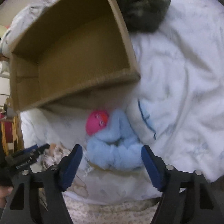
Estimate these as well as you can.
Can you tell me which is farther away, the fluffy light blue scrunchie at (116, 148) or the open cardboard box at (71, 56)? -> open cardboard box
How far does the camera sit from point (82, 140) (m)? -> 0.199
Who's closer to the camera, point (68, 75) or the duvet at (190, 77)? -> duvet at (190, 77)
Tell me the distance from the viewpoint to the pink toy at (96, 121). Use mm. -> 152
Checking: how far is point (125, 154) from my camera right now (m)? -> 0.120
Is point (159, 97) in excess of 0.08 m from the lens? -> Yep.
